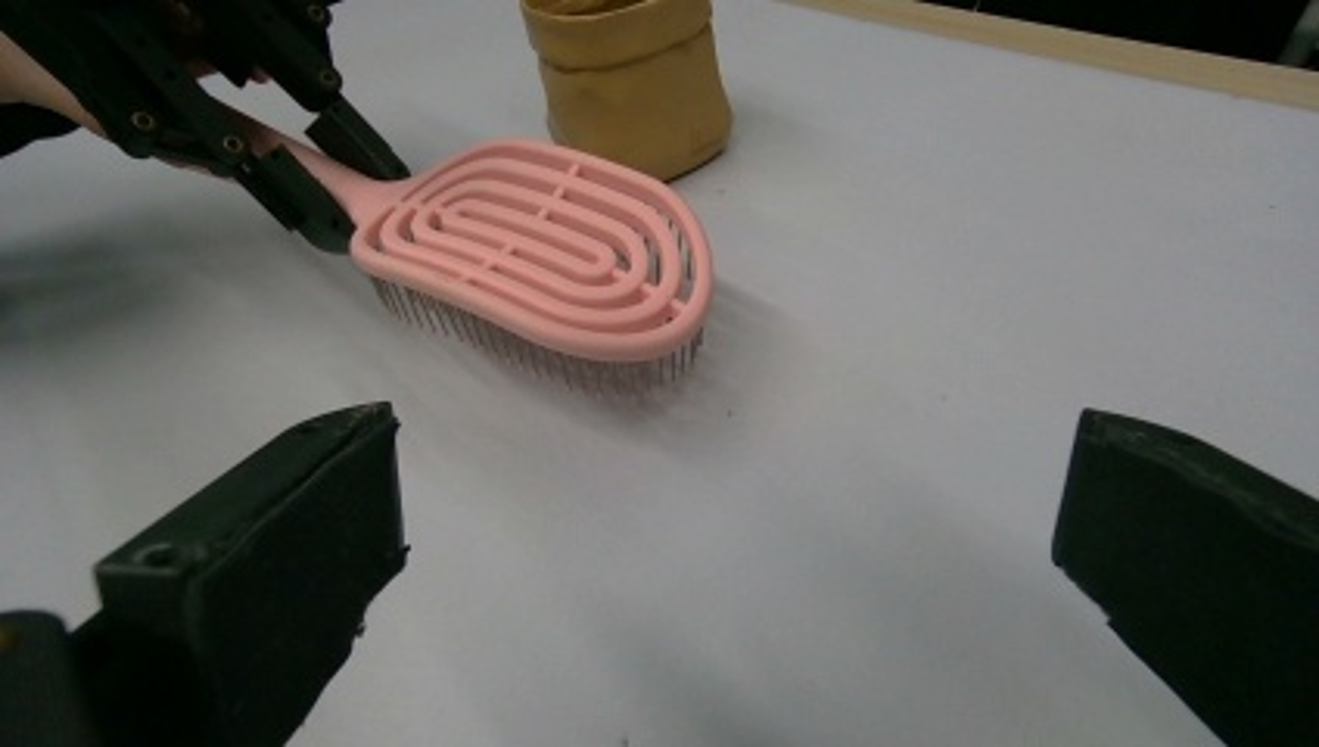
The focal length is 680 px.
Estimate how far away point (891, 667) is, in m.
0.156
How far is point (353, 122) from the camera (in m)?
0.241
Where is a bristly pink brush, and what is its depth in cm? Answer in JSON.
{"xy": [530, 250], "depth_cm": 20.3}
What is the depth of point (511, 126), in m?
0.370
